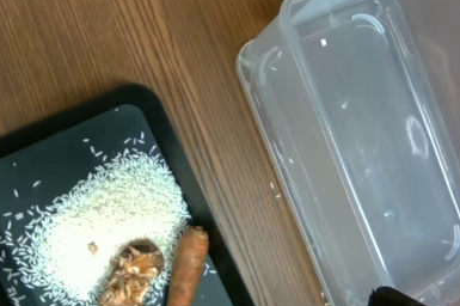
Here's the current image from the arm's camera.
Suppose the black tray at (44, 153) gets nudged to the left in the picture; would it end up more centred? Answer: no
For a narrow frame that holds only half the photo, left or right, which half should go in so the part of the black tray at (44, 153) is excluded? Answer: right
